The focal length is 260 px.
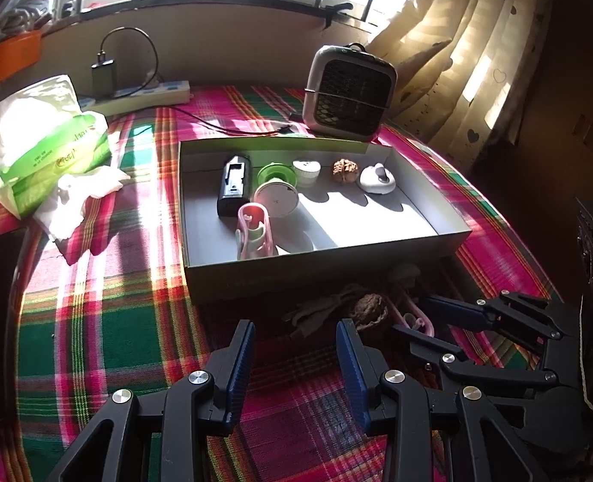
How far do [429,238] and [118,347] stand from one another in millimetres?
223

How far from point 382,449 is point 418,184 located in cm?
25.2

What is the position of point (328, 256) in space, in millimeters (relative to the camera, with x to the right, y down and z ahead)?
(18, 9, 150)

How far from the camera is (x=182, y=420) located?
0.175 feet

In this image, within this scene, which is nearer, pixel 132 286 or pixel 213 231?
pixel 132 286

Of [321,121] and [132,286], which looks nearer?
[132,286]

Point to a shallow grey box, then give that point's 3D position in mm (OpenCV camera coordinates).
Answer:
(317, 263), at (12, 13, 151)

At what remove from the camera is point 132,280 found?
0.481ft

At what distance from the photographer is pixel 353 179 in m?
0.256

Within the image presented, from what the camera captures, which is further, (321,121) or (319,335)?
(321,121)

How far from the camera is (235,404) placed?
7.1 cm

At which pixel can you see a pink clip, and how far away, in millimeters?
(413, 315), 158 millimeters

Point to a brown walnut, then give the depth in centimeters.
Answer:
(370, 306), 14.7 centimeters

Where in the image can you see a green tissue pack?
[46,147]

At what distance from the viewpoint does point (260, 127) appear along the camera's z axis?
0.333m

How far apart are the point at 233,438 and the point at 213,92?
1.696 ft

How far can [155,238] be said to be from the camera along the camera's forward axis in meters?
0.173

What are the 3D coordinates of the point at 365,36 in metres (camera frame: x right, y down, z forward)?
(0.181, -0.542, 0.525)

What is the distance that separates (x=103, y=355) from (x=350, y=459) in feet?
0.485

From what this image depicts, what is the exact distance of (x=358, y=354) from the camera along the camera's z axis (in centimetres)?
8.9

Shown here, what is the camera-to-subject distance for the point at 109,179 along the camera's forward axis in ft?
0.629
